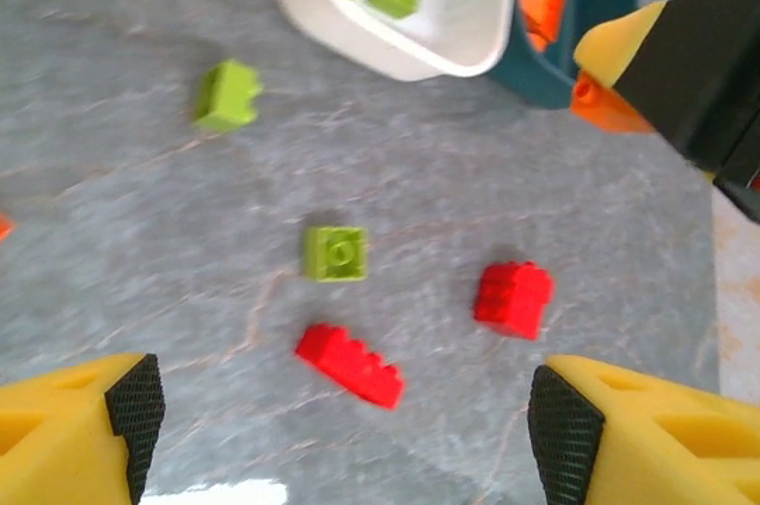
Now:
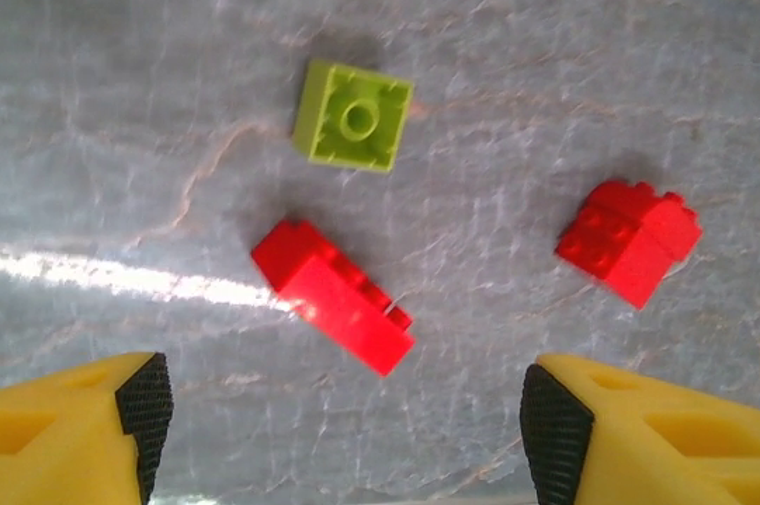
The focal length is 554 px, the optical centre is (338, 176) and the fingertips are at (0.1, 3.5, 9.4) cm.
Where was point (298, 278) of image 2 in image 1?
[326, 357]
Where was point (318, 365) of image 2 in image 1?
[348, 426]
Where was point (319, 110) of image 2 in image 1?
[316, 253]
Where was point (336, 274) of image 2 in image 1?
[348, 350]
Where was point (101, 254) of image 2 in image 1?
[210, 368]
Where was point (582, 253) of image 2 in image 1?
[489, 314]
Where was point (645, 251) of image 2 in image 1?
[527, 303]
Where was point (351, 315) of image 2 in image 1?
[361, 381]
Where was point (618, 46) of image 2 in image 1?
[467, 185]
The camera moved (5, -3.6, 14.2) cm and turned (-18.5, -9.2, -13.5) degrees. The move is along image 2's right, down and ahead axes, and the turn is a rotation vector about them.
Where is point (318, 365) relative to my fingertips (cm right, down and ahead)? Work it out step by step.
In image 1: (348, 426)
Lens distortion: small
Without the rotation = (348, 426) rotated by (18.5, 9.2, 13.5) degrees = (399, 240)
Shift in y = 240 - 365 = -125 px
Pixels from centre = 240 - 176 = 64 px
Depth = (focal length × move down - pixels from centre × move ahead) / shift = (554 × (-3.6) - 64 × 14.2) / (-125) = (-1994.4 - 908.8) / (-125) = -2903.2 / (-125) = 23.2 cm
Right of the camera = (x - centre x) × depth / focal length = (318 - 338) × 23.2 / 554 = -0.8 cm
Down from the camera = (y - centre y) × depth / focal length = (365 - 176) × 23.2 / 554 = 7.9 cm
Offset = (right, down, depth) - fingertips = (-0.8, 7.9, 23.2) - (0.1, 3.5, 9.4) = (-0.9, 4.4, 13.8) cm
Between the fingers? no
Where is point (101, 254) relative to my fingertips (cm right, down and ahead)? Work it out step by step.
In image 1: (210, 368)
Lens distortion: small
Without the rotation = (210, 368) rotated by (18.5, 9.2, 13.5) degrees = (287, 159)
Shift in x = 287 - 101 = 186 px
Pixels from centre = 287 - 338 = -51 px
Depth = (focal length × move right - pixels from centre × move ahead) / shift = (554 × 5 - (-51) × 14.2) / 186 = (2770 - (-724.2)) / 186 = 3494.2 / 186 = 18.8 cm
Right of the camera = (x - centre x) × depth / focal length = (101 - 338) × 18.8 / 554 = -8.0 cm
Down from the camera = (y - centre y) × depth / focal length = (254 - 176) × 18.8 / 554 = 2.6 cm
Offset = (right, down, depth) - fingertips = (-8.0, 2.6, 18.8) - (0.1, 3.5, 9.4) = (-8.1, -0.9, 9.4) cm
Between the fingers? no
